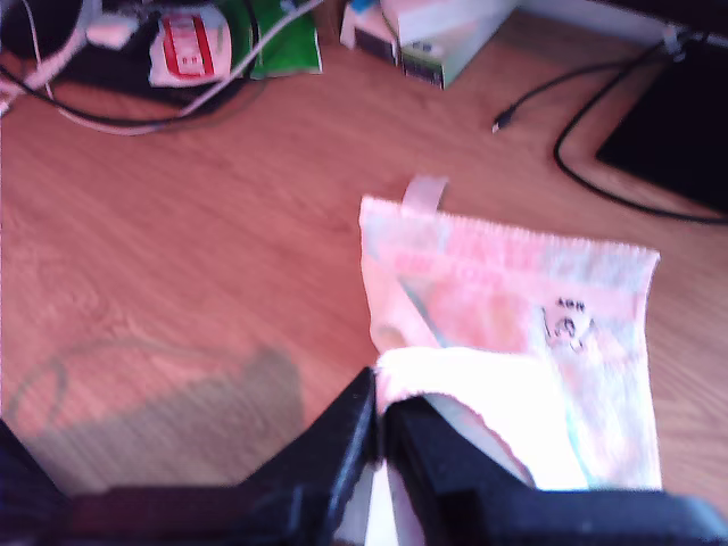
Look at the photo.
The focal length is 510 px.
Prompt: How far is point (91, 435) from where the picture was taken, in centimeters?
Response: ~37.3 cm

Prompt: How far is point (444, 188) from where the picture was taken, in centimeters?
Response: ~44.2 cm

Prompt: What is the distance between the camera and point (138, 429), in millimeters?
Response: ~370 mm

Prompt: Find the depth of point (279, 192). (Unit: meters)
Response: ~0.468 m

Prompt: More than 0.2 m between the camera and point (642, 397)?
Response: Yes

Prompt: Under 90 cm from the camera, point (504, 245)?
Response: Yes

